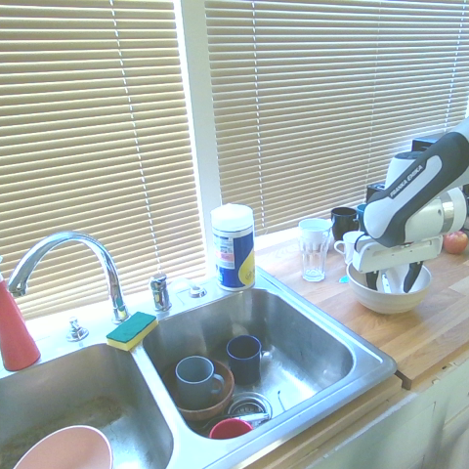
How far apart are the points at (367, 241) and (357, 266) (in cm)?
5.8
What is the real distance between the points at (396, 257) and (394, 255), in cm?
0.8
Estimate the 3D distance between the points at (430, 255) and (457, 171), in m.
0.388
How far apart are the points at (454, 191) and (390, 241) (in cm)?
14.3
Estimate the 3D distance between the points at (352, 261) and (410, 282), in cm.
16.5
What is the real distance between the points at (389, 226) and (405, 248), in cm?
22.4
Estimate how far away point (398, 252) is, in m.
0.823
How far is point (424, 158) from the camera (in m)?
0.544
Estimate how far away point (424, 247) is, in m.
0.832
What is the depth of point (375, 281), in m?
0.861
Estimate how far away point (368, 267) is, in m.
0.825
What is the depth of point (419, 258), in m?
0.845
